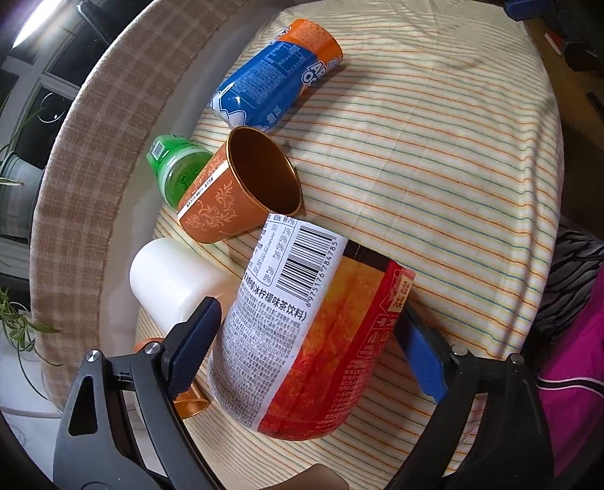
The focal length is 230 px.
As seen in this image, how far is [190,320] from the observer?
0.276 ft

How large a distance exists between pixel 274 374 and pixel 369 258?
0.175 ft

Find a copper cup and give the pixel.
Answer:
(245, 189)

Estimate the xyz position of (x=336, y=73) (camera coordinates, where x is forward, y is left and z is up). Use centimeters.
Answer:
(18.5, -3.3, 16.3)

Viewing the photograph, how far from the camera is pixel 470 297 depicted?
10.9 centimetres

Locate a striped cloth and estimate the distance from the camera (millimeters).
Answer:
[434, 158], 133 millimeters

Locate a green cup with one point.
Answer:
(177, 170)

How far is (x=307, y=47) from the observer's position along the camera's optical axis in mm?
145

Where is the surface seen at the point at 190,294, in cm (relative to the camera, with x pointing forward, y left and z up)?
(13.1, 7.1, -3.5)

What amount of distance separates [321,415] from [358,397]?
0.86 inches

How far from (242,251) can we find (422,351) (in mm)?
159

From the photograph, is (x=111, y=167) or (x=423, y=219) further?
(x=111, y=167)

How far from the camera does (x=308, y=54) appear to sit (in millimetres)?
149

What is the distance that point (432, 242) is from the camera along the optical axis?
12.6cm

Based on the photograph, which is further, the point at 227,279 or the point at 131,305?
the point at 131,305

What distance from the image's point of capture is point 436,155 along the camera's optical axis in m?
0.13

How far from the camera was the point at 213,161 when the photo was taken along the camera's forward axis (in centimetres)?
13.5

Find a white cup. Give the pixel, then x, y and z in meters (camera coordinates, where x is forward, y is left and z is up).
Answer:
(174,283), at (0.138, 0.087, -0.030)

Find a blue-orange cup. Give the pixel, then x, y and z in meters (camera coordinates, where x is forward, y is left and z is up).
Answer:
(272, 75), at (0.153, 0.025, 0.131)

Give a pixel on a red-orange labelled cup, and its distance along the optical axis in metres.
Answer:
[302,332], 0.074 metres

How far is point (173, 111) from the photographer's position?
0.839ft

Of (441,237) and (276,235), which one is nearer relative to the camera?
(276,235)

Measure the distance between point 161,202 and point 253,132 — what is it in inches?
8.98
